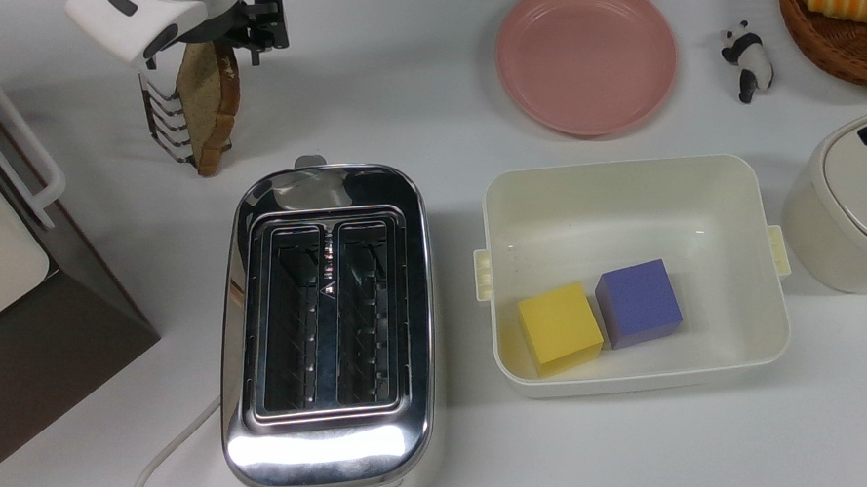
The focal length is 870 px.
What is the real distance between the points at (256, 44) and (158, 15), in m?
0.171
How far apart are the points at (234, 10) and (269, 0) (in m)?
0.052
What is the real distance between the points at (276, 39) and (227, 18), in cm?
8.6
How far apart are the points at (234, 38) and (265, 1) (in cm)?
4.3
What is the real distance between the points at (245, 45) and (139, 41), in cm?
15.9
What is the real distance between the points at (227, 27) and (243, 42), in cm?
5.6
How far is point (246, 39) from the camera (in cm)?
76.7
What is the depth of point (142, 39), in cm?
61.1
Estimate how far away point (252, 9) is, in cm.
74.1
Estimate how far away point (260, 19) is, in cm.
75.2
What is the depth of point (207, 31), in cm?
68.8
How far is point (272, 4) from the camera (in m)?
0.745
